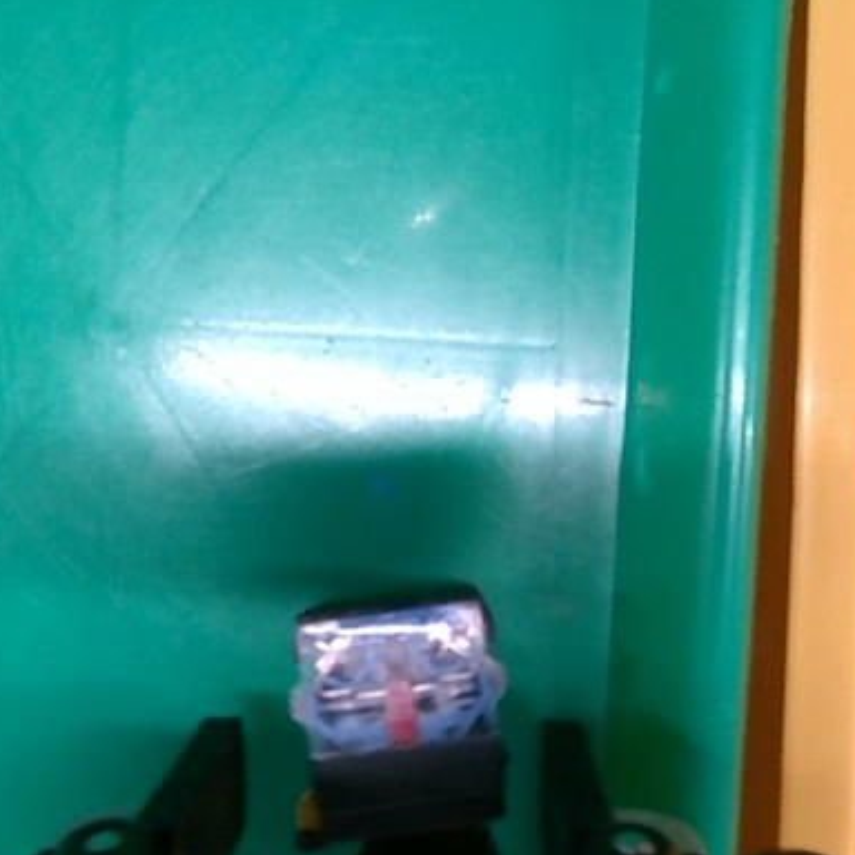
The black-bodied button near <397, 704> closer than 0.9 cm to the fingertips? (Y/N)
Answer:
N
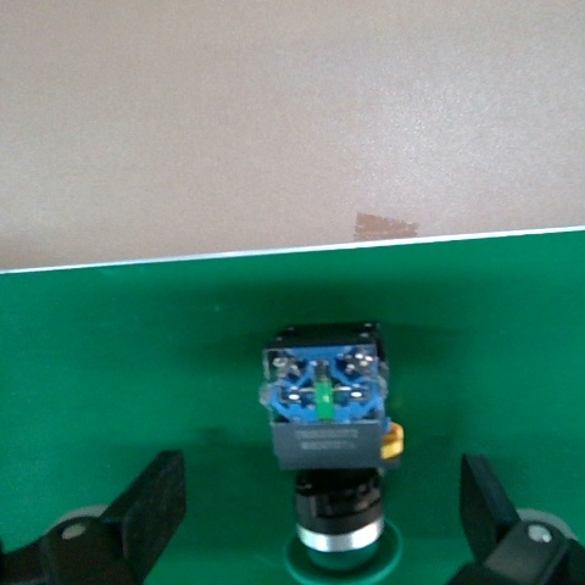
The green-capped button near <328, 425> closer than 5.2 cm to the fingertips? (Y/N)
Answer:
Y
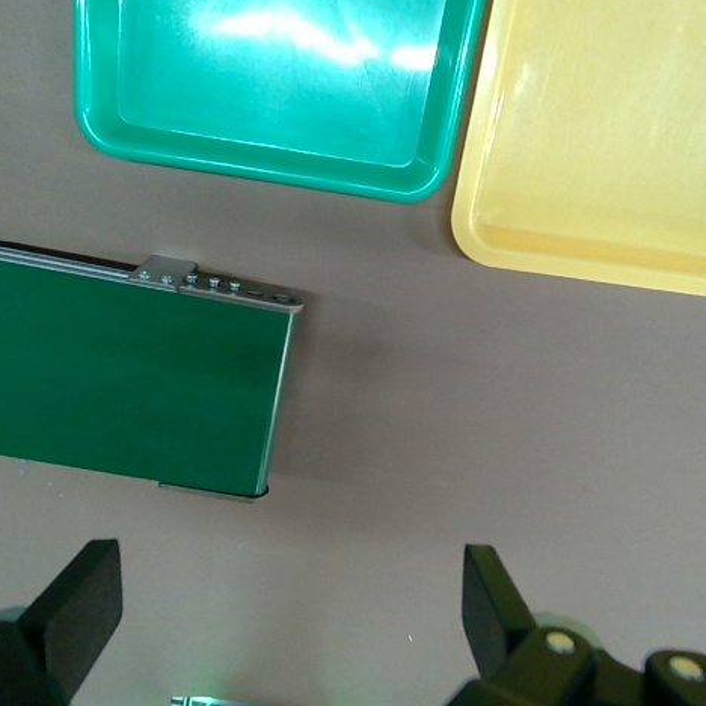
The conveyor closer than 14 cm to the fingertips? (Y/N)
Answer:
N
